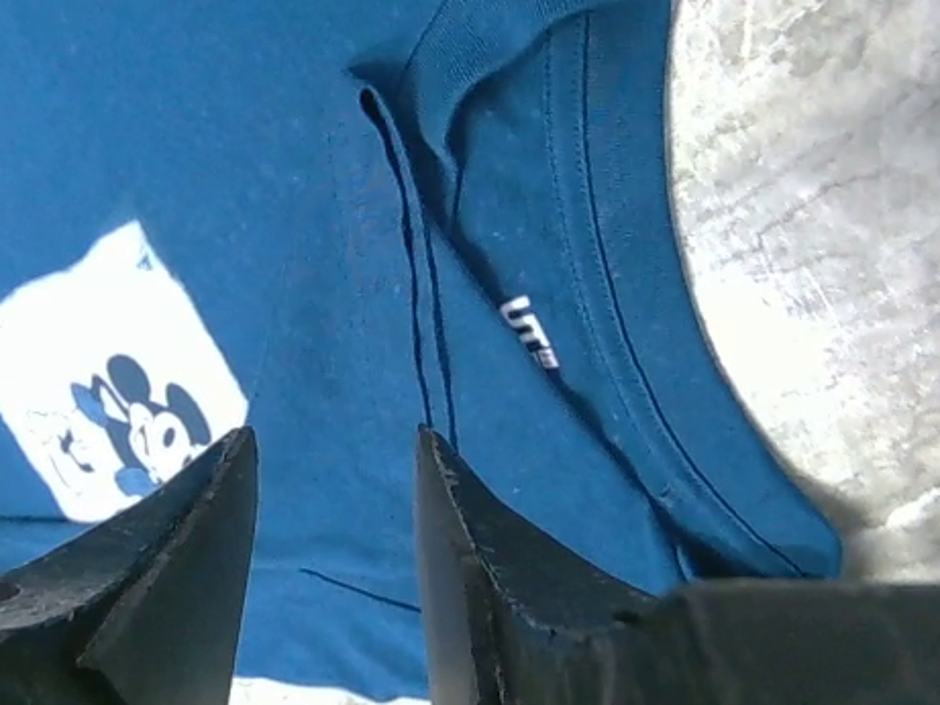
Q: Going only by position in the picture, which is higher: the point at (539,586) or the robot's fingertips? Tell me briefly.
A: In the picture, the robot's fingertips appear higher than the point at (539,586).
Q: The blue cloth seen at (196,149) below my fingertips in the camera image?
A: No.
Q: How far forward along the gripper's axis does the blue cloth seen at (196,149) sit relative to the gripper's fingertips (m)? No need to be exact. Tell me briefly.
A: Still 0.13 m.
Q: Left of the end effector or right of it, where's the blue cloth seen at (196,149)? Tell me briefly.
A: I'm going with left.
